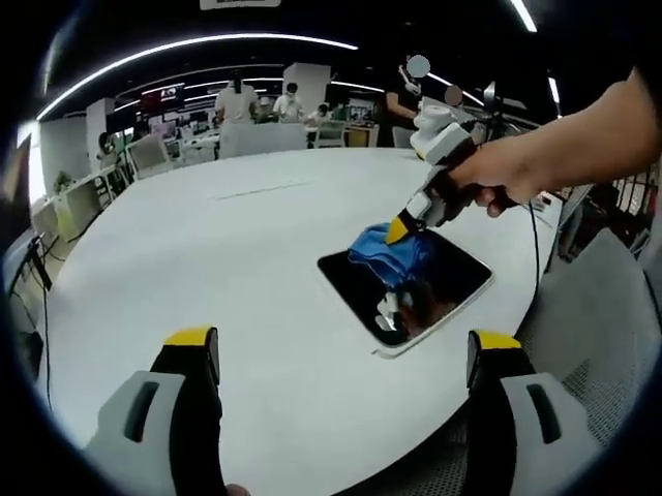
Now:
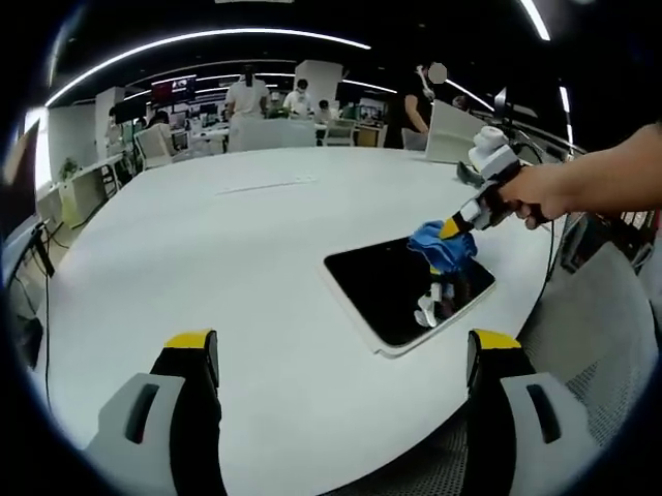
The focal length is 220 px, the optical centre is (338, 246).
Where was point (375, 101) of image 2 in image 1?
[365, 101]
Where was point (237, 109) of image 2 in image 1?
[227, 115]
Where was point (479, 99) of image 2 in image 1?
[468, 94]
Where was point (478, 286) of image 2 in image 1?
[474, 282]
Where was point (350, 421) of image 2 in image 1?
[349, 423]
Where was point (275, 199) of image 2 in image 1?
[267, 204]
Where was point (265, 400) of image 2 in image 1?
[264, 405]
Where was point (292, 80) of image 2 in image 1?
[280, 84]
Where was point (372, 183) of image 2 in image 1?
[364, 183]
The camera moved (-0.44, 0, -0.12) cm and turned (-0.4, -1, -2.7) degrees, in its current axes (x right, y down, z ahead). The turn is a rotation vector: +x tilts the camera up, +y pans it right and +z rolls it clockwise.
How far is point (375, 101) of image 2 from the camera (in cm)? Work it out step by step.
Match in image 1: (365, 101)
Lens distortion: too large to triangulate
Depth ≈ 408.9 cm
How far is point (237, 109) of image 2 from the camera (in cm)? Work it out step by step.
Match in image 1: (227, 115)
Lens distortion: too large to triangulate
Depth ≈ 182.8 cm
